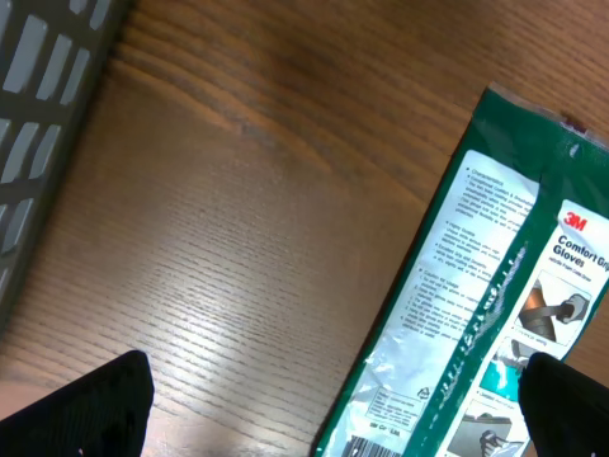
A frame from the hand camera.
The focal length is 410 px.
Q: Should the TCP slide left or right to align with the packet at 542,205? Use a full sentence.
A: To reach the packet at 542,205, the hand has to go right.
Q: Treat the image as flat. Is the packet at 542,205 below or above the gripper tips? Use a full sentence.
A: In the image, the packet at 542,205 is above the gripper tips.
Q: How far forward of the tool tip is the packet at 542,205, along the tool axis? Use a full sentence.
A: To be level with the packet at 542,205, the gripper must still advance 16.5 centimetres.
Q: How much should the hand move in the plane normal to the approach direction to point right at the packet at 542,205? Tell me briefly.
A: Shift 13.0 centimetres to the right and 2.6 centimetres down.
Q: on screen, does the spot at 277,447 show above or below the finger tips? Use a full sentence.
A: In the picture, the spot at 277,447 is below the finger tips.
